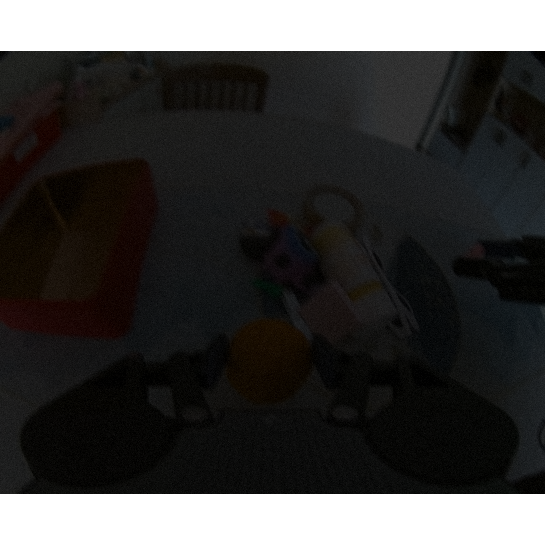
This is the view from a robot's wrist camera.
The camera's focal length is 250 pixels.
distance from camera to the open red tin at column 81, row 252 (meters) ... 0.23
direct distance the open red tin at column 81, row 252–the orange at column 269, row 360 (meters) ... 0.25
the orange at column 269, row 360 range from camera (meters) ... 0.13
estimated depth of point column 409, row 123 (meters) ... 1.01
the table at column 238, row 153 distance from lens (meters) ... 0.37
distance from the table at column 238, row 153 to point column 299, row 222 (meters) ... 0.17
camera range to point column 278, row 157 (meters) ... 0.37
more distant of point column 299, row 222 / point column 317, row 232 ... point column 299, row 222
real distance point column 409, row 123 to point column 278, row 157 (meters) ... 1.15
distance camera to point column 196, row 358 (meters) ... 0.10
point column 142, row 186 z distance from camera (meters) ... 0.22
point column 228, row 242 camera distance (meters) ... 0.26
